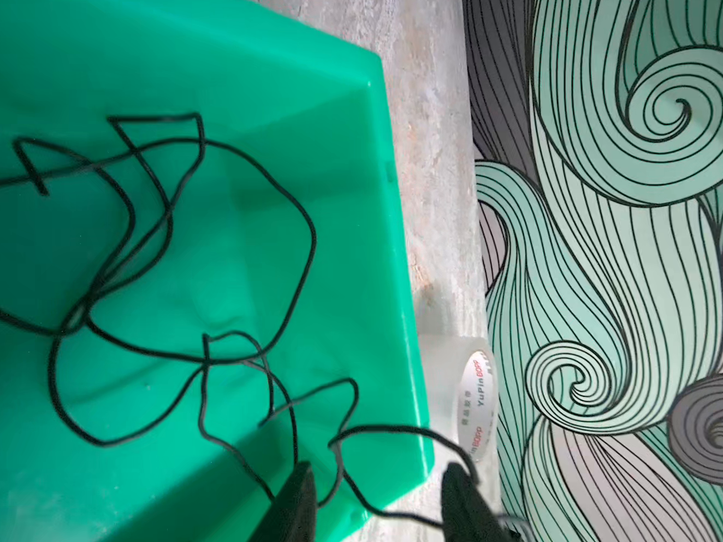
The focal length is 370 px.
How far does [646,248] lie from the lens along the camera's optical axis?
388 millimetres

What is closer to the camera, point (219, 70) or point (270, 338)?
point (219, 70)

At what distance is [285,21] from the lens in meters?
0.086

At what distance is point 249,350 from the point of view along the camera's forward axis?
16.5 centimetres

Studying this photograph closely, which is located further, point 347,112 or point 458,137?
point 458,137

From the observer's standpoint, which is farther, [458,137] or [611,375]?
[611,375]

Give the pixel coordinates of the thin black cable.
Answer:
(312, 238)

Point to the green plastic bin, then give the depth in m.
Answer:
(200,45), 0.073 m

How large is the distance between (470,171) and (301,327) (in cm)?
31.6

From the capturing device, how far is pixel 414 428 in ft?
0.434

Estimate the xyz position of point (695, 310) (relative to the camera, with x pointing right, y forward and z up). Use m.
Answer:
(0.354, 0.375, -0.039)

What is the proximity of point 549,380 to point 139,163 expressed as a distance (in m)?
0.501

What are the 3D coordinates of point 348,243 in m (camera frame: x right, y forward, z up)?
(-0.004, 0.128, 0.009)

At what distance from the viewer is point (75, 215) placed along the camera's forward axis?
0.378 feet

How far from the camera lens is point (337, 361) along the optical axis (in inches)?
5.59

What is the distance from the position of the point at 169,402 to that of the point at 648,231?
1.513 ft

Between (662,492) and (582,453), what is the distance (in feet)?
0.283

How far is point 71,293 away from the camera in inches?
4.50

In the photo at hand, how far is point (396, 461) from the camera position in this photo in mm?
140
